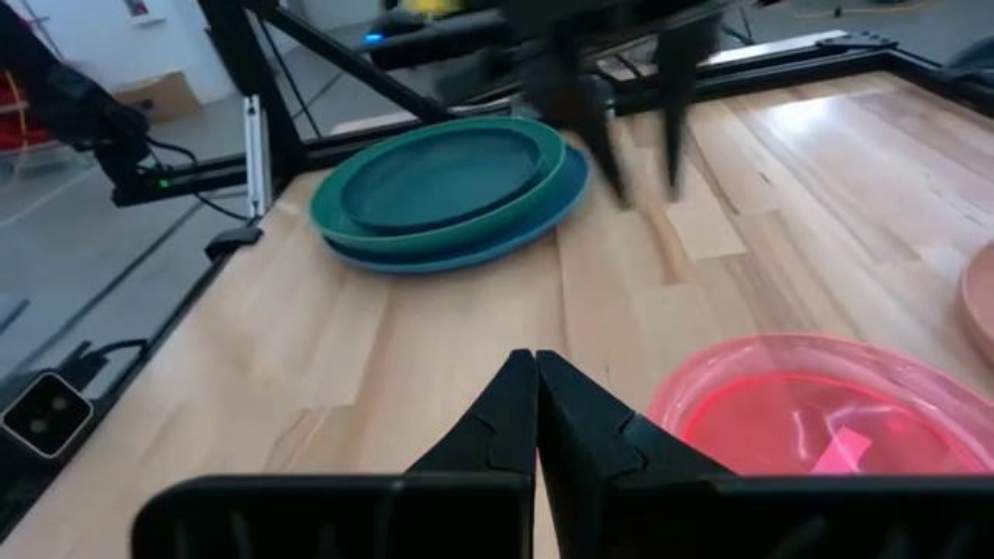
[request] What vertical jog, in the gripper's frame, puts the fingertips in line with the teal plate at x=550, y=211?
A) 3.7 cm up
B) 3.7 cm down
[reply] B) 3.7 cm down
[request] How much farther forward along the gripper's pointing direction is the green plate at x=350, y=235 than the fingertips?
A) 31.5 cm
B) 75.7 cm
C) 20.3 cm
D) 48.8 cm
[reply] A) 31.5 cm
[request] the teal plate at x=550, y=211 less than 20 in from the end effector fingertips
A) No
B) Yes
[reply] B) Yes
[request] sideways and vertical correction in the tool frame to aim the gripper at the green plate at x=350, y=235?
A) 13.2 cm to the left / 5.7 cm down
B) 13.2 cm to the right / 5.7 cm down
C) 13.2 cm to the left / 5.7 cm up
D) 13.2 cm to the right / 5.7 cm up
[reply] A) 13.2 cm to the left / 5.7 cm down
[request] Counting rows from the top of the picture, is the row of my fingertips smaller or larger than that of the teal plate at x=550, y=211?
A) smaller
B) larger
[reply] B) larger
